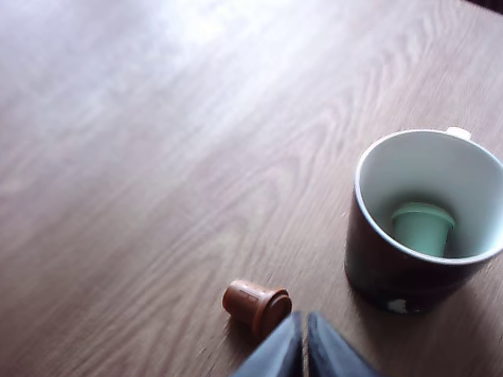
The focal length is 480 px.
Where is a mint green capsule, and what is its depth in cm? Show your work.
Position in the image: (421, 227)
Endpoints: (391, 215), (447, 236)
Size in the image = sqrt((447 - 391)**2 + (236 - 215)**2) = 60 px
Physical size ~ 3.4 cm
Distance from the camera = focal length * physical size / size in the image = 480 * 3.4 / 60 = 27.2 cm
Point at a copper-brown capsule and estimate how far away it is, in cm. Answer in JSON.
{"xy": [256, 306], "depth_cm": 25.8}
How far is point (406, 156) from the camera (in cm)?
27.1
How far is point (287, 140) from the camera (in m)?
0.358
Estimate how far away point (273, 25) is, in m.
0.430
